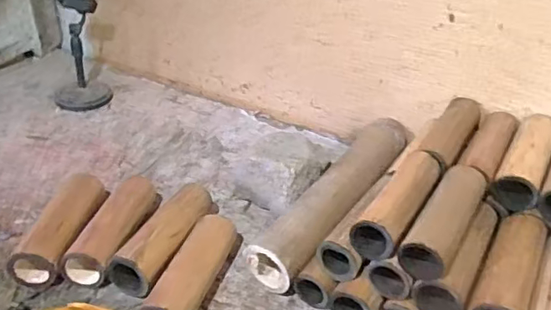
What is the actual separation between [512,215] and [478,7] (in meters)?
0.305

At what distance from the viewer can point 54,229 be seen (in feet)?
2.200

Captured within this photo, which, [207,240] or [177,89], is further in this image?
[177,89]

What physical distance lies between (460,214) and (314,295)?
20.2 centimetres

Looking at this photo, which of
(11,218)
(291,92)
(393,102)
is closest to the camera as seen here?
(11,218)

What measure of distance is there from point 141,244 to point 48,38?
80.9 centimetres

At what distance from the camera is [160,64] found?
1.157 m

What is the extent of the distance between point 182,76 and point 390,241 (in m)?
0.693

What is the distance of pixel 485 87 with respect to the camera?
82.1 cm

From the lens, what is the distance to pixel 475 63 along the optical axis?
815 millimetres

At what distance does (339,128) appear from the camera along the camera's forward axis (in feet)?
3.264

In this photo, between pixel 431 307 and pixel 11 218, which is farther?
pixel 11 218

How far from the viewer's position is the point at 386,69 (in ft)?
2.952

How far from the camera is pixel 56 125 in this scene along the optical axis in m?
1.005

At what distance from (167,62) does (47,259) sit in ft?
1.945

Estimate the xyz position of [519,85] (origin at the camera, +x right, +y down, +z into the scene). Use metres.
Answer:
(0.360, -0.103, 0.792)

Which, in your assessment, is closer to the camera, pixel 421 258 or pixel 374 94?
pixel 421 258

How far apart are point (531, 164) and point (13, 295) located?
674mm

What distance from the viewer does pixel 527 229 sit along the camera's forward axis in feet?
2.172

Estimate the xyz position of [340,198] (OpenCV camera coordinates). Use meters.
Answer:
(0.091, 0.060, 0.752)

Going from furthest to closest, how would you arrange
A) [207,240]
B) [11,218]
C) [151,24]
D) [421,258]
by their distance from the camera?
[151,24] → [11,218] → [207,240] → [421,258]

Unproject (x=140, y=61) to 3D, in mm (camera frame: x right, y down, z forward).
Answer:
(-299, -206, 1186)

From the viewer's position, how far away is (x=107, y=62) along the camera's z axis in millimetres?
1240
